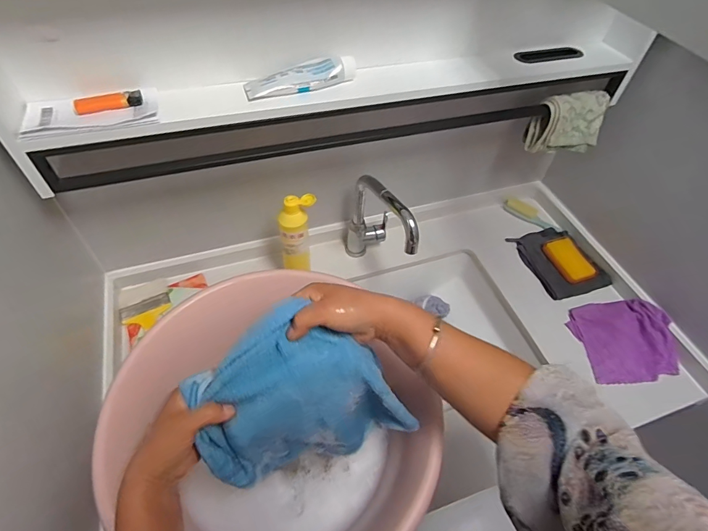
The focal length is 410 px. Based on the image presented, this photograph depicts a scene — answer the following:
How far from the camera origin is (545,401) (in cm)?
37.5

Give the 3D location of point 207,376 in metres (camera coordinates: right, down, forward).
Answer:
(-0.154, 0.116, 0.423)

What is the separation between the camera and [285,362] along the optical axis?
15.82 inches

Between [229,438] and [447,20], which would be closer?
[229,438]

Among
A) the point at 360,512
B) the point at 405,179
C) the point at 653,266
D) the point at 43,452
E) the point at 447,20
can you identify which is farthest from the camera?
the point at 405,179

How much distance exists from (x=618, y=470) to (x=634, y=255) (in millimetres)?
673

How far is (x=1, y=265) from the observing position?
482 millimetres

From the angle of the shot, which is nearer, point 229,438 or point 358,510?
point 229,438

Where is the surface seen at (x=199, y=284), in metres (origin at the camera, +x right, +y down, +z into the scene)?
(-0.327, 0.040, 0.859)

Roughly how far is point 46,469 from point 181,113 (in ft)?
1.542

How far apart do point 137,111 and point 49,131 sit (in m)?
0.103

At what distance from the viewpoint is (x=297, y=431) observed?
0.458 meters

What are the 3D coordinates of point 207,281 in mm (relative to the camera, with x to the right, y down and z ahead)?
(-312, 35, 863)

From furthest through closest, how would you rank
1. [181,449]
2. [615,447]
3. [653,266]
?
[653,266] > [181,449] > [615,447]

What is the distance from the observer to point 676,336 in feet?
2.546

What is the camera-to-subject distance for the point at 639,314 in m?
0.809

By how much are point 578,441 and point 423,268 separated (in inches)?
26.23

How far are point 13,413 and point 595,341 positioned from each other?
91.8 centimetres

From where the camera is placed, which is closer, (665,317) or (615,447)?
(615,447)

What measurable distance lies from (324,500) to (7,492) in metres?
0.367

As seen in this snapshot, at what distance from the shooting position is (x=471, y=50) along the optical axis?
27.06 inches

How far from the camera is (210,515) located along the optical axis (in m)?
0.548

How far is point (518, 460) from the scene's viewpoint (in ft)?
1.229
